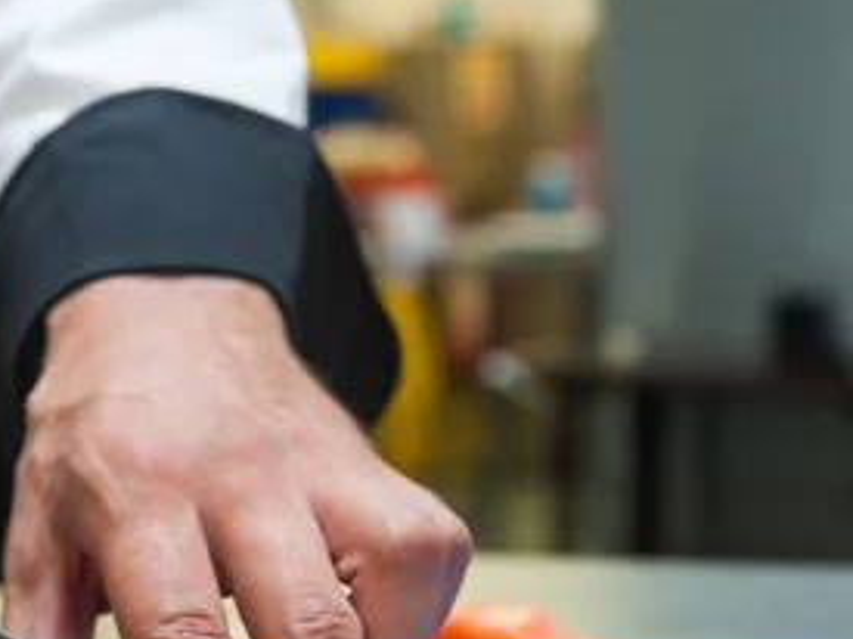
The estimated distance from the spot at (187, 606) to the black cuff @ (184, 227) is 15.7 cm.
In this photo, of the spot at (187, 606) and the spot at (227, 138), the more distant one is the spot at (227, 138).
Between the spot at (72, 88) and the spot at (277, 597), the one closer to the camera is the spot at (277, 597).
